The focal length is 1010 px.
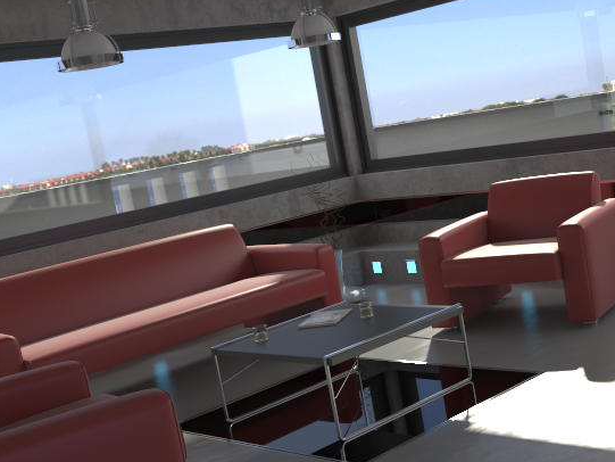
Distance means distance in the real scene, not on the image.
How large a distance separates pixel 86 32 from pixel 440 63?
3704 mm

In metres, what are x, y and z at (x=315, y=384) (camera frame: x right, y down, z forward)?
(0.05, 0.92, 6.08)

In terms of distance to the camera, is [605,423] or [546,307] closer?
[605,423]

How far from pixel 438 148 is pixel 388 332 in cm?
422

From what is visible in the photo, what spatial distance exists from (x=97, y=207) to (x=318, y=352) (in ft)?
11.8

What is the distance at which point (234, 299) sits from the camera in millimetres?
6632

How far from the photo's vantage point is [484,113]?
28.2 ft

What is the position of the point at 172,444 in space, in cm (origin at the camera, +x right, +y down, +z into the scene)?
(-50, 79, 375)

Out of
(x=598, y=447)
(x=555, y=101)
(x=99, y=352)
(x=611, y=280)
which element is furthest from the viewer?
(x=555, y=101)

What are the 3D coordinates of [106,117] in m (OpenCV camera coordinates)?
(-1.58, -0.89, 8.17)

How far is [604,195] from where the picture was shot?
7629mm

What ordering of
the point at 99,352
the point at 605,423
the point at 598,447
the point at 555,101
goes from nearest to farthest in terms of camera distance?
the point at 598,447
the point at 605,423
the point at 99,352
the point at 555,101

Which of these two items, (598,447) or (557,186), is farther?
(557,186)

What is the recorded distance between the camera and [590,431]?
435cm

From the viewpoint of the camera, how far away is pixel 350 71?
379 inches

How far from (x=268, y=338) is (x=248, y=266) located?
219 cm

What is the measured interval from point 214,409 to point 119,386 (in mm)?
1280

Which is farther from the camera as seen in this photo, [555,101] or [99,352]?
[555,101]

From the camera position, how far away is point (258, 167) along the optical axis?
9.12m

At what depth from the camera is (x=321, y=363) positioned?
4.89 meters

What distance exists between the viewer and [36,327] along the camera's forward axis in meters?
6.61

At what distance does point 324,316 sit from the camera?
229 inches

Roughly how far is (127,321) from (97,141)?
2203 mm
